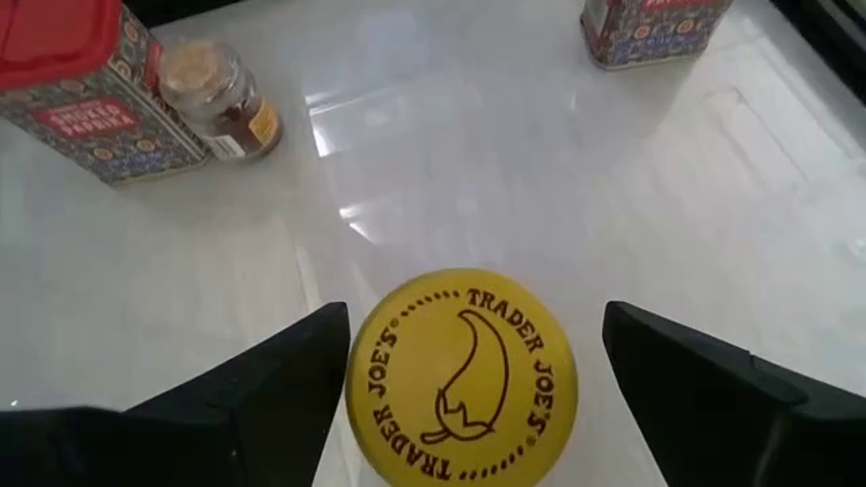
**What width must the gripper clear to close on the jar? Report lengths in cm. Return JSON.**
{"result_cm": 4.0}

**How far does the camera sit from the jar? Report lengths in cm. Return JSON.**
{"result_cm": 20.8}

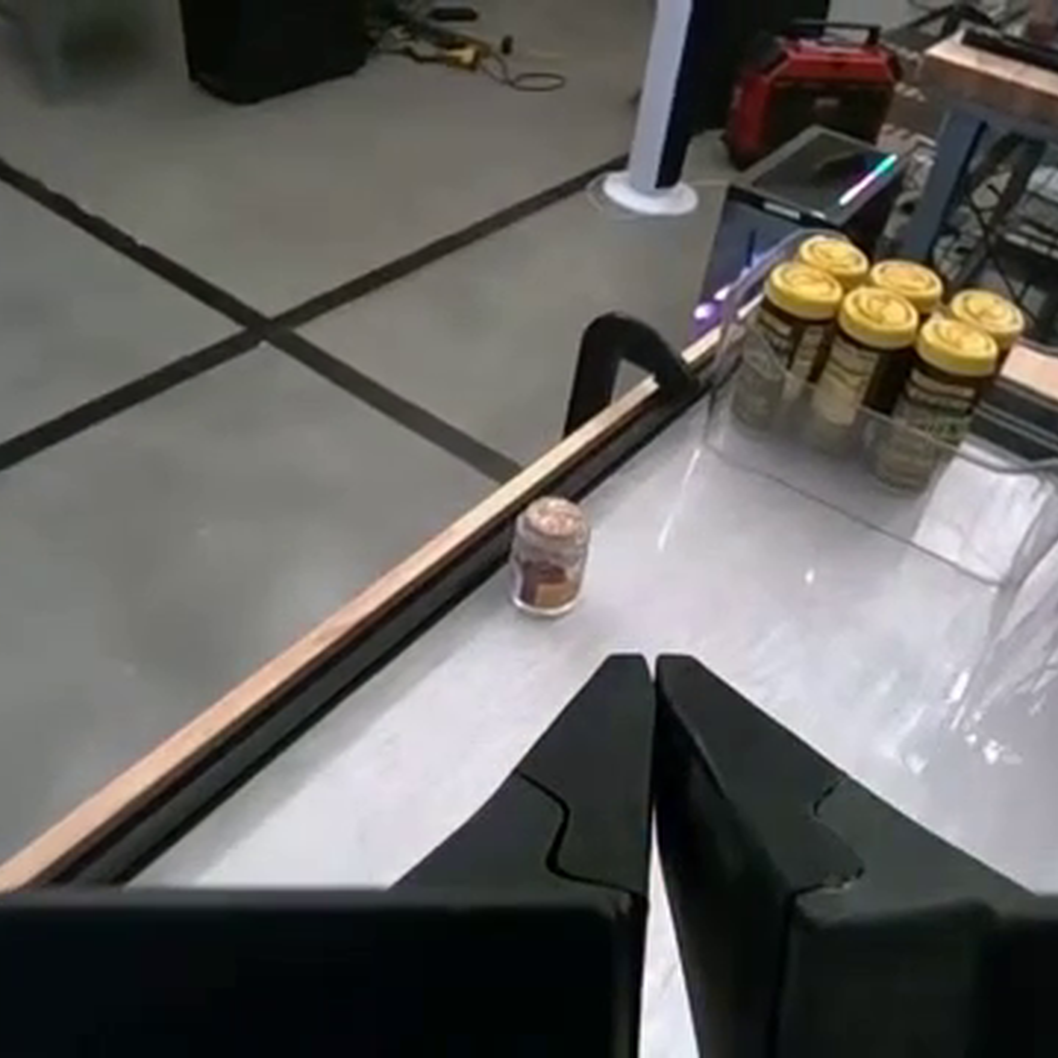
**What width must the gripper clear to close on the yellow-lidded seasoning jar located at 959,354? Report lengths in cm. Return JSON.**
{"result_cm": 4.7}

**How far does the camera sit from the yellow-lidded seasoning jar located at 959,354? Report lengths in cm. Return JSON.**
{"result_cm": 57.9}

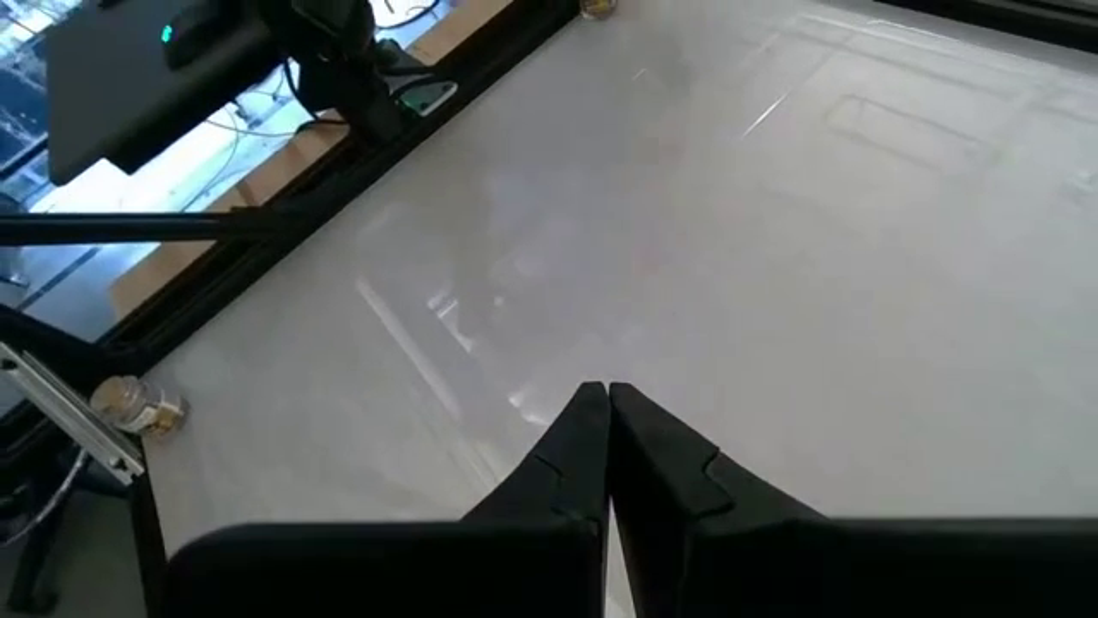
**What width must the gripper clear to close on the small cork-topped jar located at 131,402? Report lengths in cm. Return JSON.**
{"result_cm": 4.1}

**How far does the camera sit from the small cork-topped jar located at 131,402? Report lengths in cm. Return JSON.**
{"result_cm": 45.0}

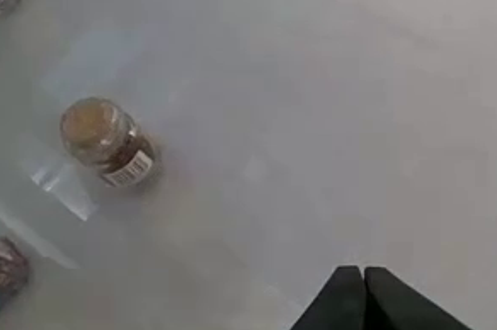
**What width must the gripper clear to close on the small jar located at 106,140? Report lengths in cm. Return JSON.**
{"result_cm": 3.9}

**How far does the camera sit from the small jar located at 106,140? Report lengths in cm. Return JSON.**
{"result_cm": 31.6}

